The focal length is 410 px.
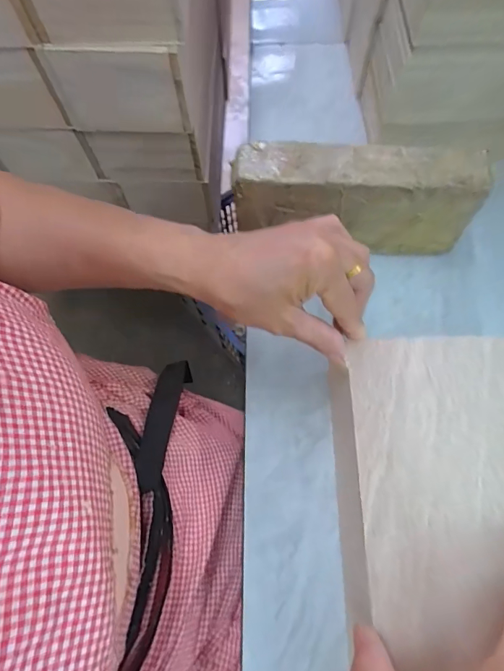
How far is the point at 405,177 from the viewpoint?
32.9 centimetres

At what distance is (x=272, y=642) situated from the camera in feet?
1.04

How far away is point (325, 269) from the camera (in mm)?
248

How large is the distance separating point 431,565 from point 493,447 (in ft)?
0.28

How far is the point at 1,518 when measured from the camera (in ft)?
0.49

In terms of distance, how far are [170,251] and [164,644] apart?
0.28 metres

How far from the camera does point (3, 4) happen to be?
12.78 inches

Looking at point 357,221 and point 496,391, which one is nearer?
point 496,391

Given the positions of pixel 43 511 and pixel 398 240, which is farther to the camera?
pixel 398 240

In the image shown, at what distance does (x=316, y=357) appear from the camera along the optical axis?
38.8cm

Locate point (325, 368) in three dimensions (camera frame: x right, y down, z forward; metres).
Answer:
(0.070, 0.031, 0.387)

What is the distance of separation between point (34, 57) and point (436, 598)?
0.52m

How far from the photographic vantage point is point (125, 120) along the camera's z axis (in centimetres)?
43.2

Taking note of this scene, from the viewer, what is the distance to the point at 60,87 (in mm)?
395

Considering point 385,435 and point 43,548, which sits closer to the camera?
point 43,548

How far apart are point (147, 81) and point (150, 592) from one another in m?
0.44

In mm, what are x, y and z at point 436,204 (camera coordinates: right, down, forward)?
(153, -109, 341)

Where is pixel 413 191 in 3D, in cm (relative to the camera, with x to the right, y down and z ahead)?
(12.9, -11.6, 32.9)

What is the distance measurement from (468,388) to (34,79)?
1.520 feet

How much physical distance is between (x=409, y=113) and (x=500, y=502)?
1.127ft

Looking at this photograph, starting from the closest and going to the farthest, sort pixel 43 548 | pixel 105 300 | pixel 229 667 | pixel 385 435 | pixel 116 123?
pixel 43 548, pixel 385 435, pixel 229 667, pixel 116 123, pixel 105 300

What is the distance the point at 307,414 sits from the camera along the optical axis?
37.3 centimetres

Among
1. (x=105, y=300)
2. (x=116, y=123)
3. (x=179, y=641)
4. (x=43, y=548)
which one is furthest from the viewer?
(x=105, y=300)
